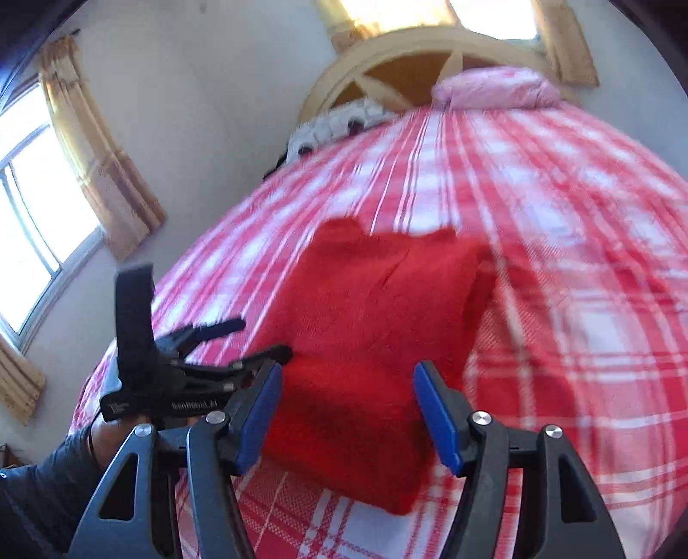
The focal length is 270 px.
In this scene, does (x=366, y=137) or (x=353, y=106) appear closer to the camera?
(x=366, y=137)

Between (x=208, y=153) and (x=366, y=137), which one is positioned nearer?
(x=366, y=137)

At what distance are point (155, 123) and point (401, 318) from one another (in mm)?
2053

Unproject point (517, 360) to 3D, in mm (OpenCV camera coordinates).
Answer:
(124, 47, 160)

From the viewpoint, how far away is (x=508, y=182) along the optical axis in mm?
334

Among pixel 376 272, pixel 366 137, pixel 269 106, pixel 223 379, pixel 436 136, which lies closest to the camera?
pixel 223 379

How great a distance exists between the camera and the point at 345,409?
14.6 centimetres

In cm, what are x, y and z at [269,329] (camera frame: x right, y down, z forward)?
(-7.1, 3.1, 23.4)

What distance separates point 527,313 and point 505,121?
2.533 feet

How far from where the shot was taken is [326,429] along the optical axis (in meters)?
0.145

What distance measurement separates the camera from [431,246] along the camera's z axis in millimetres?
229

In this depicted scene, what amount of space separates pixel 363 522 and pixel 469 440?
0.108 meters

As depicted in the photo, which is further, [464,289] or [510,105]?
[510,105]

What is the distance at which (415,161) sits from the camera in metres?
0.538

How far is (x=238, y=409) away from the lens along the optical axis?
0.266 ft

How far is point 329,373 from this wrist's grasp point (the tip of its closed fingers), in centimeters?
4.2

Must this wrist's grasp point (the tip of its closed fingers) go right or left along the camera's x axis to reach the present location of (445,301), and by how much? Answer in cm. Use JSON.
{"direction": "right", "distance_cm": 6.3}

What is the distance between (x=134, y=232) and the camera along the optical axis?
3.575ft

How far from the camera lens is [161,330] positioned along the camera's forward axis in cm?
45.4

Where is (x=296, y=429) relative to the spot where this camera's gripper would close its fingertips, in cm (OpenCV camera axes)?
(-3.4, 4.9, 2.1)

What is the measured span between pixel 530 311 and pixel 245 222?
72.0 centimetres

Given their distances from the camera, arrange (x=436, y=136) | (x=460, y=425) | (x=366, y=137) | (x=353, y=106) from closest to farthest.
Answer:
(x=460, y=425), (x=436, y=136), (x=366, y=137), (x=353, y=106)

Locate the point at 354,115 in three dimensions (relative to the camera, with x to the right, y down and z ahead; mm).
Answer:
(33, -877, 1066)

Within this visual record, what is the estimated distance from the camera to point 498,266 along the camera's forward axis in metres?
0.233

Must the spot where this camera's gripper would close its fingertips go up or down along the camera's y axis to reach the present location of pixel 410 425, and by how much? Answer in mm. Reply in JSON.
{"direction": "down", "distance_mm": 34}

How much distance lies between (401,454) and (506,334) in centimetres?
12.6

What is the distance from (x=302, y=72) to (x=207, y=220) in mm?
1236
